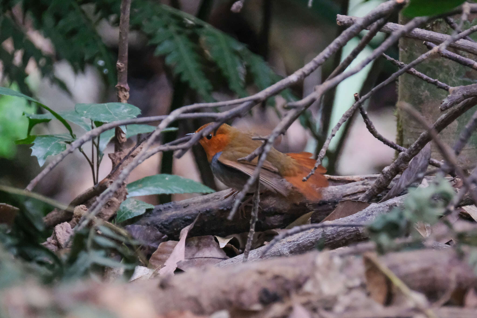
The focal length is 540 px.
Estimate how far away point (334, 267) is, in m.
0.478
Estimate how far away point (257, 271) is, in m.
0.481
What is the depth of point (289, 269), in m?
0.481
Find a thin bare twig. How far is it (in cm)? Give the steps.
Pixel: (102, 129)
Endpoints: (25, 188), (220, 114)
Span in pixels = √((220 - 25)² + (188 - 114)²) = 209 px
Real span ≈ 20.0 cm
Depth = focal length · real span / span in pixels = 540 · 20.0 / 209 = 51.7 cm
